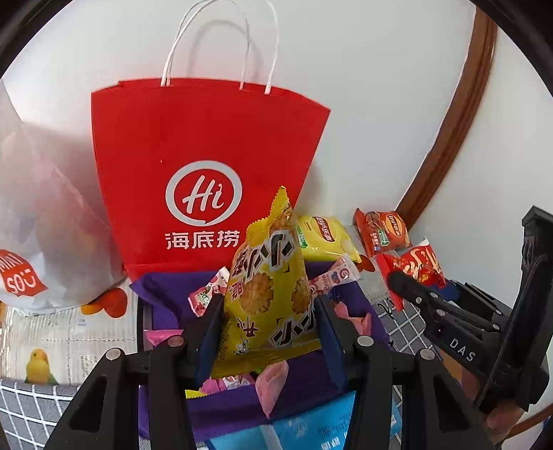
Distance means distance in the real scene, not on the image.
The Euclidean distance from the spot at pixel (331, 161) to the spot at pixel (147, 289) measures 388 millimetres.
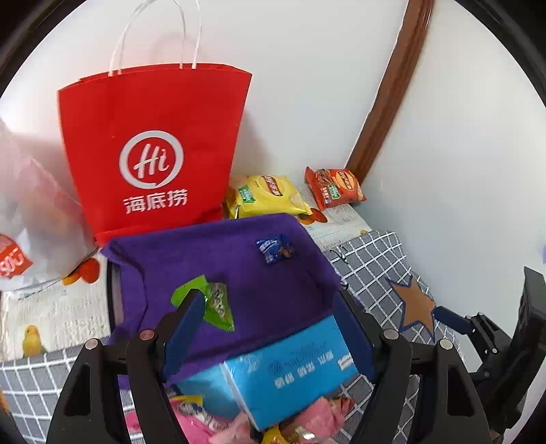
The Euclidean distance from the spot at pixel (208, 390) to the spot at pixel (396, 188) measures 664 millimetres.
